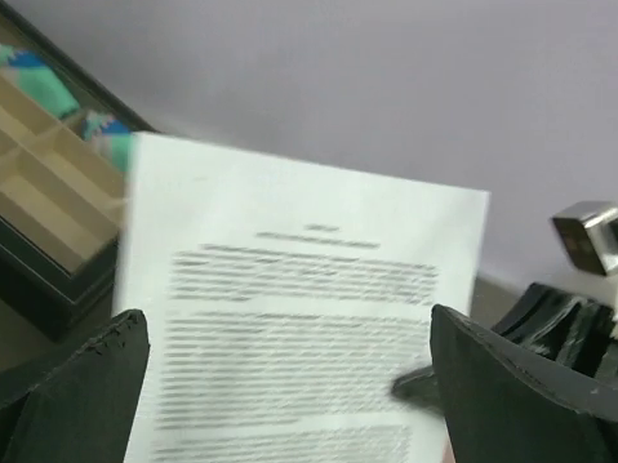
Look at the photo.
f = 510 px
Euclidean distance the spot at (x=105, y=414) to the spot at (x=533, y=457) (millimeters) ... 88
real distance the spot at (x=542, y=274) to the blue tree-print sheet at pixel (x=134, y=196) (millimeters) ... Not in frame
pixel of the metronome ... Not in view
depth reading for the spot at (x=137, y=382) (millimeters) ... 134
